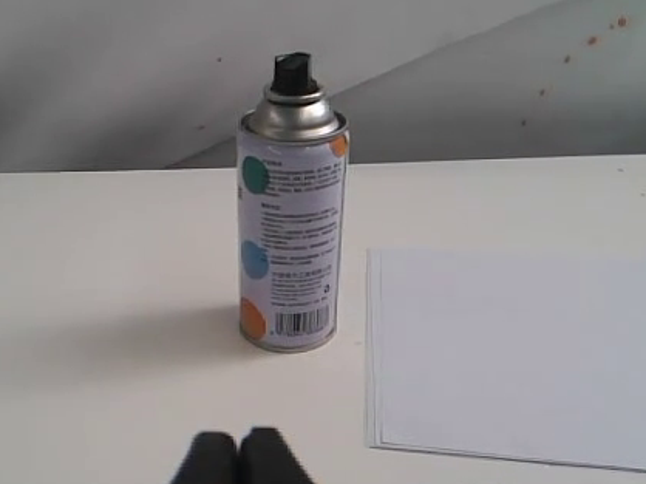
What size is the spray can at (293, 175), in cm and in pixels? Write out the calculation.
Real span ≈ 16.9 cm
Opposite edges: (293, 53), (293, 351)
Span in pixels = 351 - 53 = 298 px
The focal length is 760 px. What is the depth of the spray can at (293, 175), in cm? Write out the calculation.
Distance = focal length × real span / span in pixels = 760 × 16.9 / 298 = 43.1 cm
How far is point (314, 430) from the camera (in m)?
0.399
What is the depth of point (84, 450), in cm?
39.0
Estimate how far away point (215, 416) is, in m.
0.409
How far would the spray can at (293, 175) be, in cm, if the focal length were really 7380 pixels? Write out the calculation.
Distance = focal length × real span / span in pixels = 7380 × 16.9 / 298 = 418.5 cm
